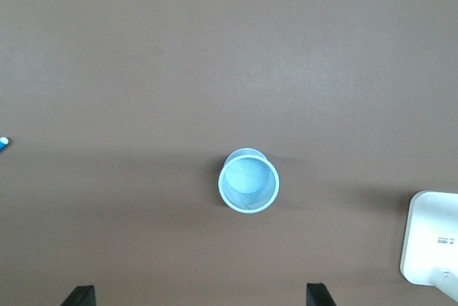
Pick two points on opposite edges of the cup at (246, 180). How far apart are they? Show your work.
Actual size ≈ 9.5 cm
Endpoints: (226, 160), (269, 204)
Size in pixels = √((269 − 226)² + (204 − 160)²) = 62 px
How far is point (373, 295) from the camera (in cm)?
65.2
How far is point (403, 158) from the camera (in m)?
0.62
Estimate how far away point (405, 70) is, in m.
0.60
